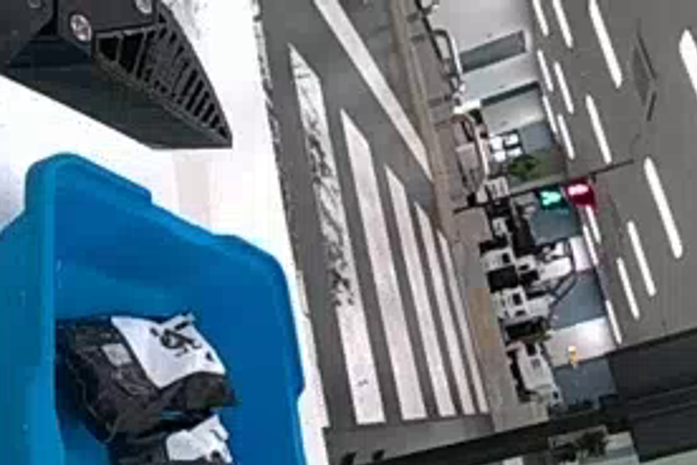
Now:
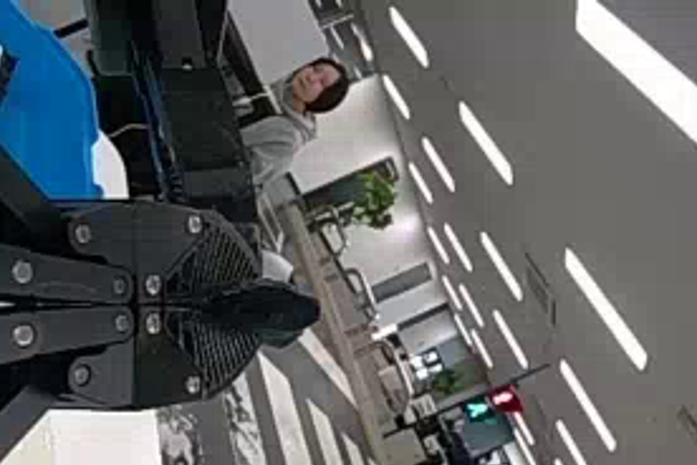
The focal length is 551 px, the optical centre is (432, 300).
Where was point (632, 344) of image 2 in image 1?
out of view
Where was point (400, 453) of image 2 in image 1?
[468, 230]
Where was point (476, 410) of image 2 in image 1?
[548, 199]
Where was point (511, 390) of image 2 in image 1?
[588, 183]
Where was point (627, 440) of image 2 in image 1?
[695, 250]
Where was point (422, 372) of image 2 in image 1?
[500, 154]
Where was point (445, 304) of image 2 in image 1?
[536, 83]
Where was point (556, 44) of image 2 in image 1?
out of view
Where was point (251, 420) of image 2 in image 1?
[333, 177]
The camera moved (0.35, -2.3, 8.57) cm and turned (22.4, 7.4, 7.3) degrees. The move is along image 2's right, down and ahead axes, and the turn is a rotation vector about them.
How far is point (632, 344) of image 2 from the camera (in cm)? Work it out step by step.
Same point in image 1: out of view, so can't triangulate
Estimated depth: about 451.5 cm
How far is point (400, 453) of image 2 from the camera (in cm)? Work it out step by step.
Same point in image 1: (468, 230)
Lens distortion: small
With the camera's turn undone = (468, 230) rotated by (-22.4, -7.4, -7.3) degrees = (401, 450)
Parallax in y = 450 - 453 = -3 px, too small to triangulate
Estimated depth: about 697.5 cm
